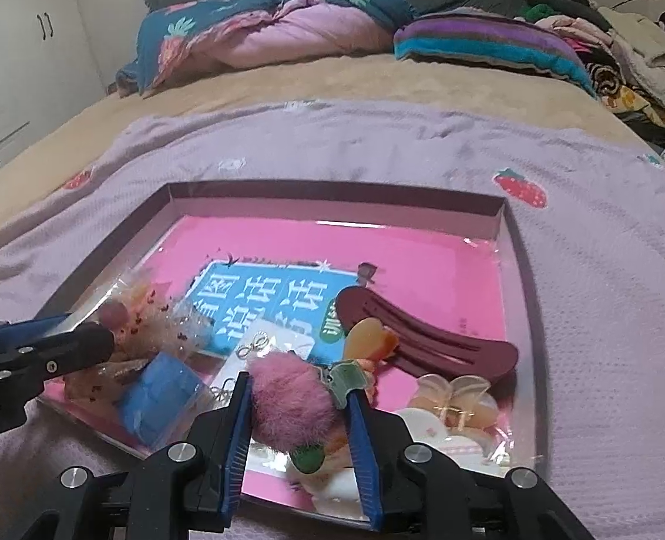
whats closer to the camera pixel [208, 378] or pixel [291, 260] -> Pixel [208, 378].
Quick one: depth of pixel [571, 470]? Don't use digits. -> One hundred twenty-seven millimetres.
Pick the nearer of pixel [269, 371] and pixel [190, 71]. -> Pixel [269, 371].
Next, the distance between pixel [291, 260] and pixel [571, 470]. Don't use digits. -> Two hundred twenty-six millimetres.
pixel [111, 98] further from lens than pixel [275, 2]
Yes or no? -> Yes.
